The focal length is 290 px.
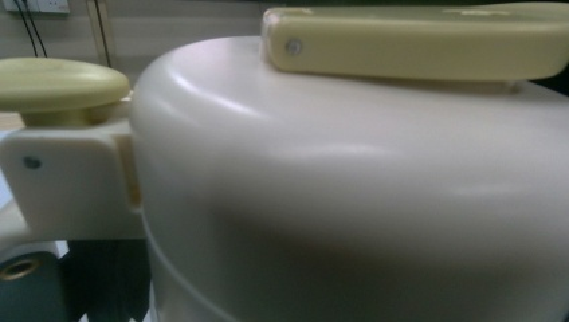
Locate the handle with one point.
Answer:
(415, 40)

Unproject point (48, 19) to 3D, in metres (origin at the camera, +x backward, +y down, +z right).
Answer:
(-1.035, -0.508, -0.844)

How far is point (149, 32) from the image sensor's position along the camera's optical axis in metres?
1.257

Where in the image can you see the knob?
(61, 83)

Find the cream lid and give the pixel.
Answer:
(349, 201)

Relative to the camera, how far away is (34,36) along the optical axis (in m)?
1.019

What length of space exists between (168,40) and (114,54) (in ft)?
0.754

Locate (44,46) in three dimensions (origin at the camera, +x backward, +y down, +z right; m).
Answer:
(-1.055, -0.420, -0.875)

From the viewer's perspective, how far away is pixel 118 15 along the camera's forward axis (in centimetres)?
117.3

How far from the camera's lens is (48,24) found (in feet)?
3.416

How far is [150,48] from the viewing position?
1288 mm

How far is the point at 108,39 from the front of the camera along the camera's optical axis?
1185 millimetres

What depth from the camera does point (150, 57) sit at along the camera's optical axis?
130.1cm

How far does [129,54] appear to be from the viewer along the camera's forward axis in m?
1.253
